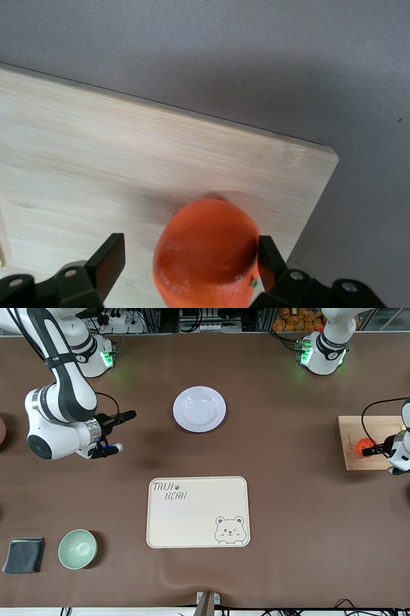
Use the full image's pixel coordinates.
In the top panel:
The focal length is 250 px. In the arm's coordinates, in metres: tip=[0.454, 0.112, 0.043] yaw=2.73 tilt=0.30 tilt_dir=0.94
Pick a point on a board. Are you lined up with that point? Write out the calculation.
Board: at (128, 160)
Spot straight below the gripper: (191, 250)
Gap right in the image ≈ -0.047 m
Gap up in the image ≈ 0.050 m
Image right, in the arm's axes = (cos(yaw), sin(yaw)) = (cos(2.73), sin(2.73)) = (-0.916, 0.400)
Image up, in the arm's axes = (-sin(yaw), cos(yaw)) = (-0.400, -0.916)
Move = gap right * image right + gap up * image up = -0.047 * (-0.916, 0.400) + 0.050 * (-0.400, -0.916) = (0.023, -0.065) m
Goal = tip + move = (0.454, 0.112) + (0.023, -0.065) = (0.477, 0.047) m
Distance to move = sqrt(0.023^2 + (-0.065)^2) = 0.069 m
Lined up (within 0.02 m)? 0.069 >= 0.02, so no
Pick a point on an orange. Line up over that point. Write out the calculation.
Orange: at (207, 253)
Spot straight below the gripper: (191, 250)
Gap right in the image ≈ 0.013 m
Gap up in the image ≈ 0.020 m
Image right, in the arm's axes = (cos(yaw), sin(yaw)) = (cos(2.73), sin(2.73)) = (-0.916, 0.400)
Image up, in the arm's axes = (-sin(yaw), cos(yaw)) = (-0.400, -0.916)
Move = gap right * image right + gap up * image up = 0.013 * (-0.916, 0.400) + 0.020 * (-0.400, -0.916) = (-0.020, -0.013) m
Goal = tip + move = (0.454, 0.112) + (-0.020, -0.013) = (0.434, 0.099) m
Distance to move = sqrt((-0.020)^2 + (-0.013)^2) = 0.024 m
Lined up before the move (within 0.02 m)? 0.024 >= 0.02, so no
